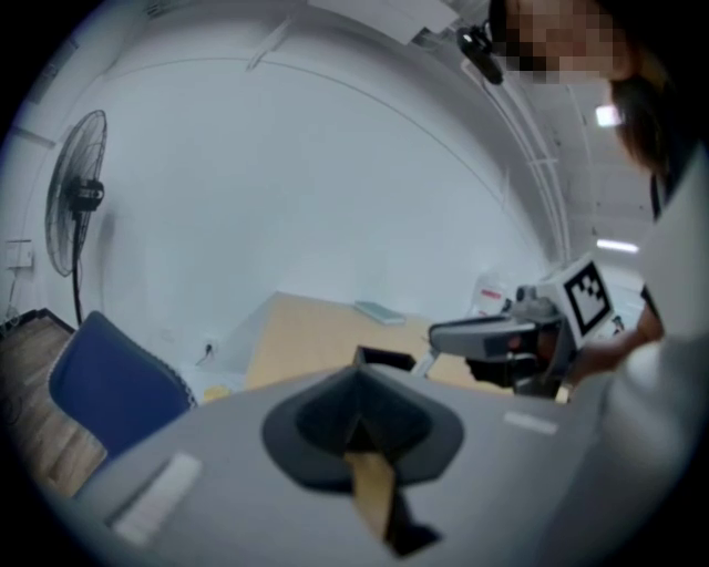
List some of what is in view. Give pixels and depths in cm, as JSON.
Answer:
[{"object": "holder", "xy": [384, 358], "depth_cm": 20.1}]

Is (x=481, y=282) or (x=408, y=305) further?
(x=481, y=282)

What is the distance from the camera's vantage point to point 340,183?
789 millimetres

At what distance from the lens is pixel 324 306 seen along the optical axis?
77.1 cm

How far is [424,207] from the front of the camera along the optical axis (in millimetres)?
1008

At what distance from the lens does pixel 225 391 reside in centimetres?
55.4

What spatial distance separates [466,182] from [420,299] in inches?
42.49

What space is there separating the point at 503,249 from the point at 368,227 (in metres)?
1.75

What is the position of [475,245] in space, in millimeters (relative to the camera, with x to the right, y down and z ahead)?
(1076, -347, 1290)

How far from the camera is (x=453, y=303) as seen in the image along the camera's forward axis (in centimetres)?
131.4

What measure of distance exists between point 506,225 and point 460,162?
1045 mm

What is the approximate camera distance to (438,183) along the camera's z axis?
101.2 centimetres

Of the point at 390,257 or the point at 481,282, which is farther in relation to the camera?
the point at 481,282

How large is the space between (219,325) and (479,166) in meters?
2.32

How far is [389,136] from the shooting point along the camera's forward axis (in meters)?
0.82

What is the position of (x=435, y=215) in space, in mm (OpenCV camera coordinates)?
(560, -480, 1054)

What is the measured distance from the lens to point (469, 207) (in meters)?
1.18

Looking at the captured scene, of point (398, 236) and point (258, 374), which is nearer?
point (258, 374)
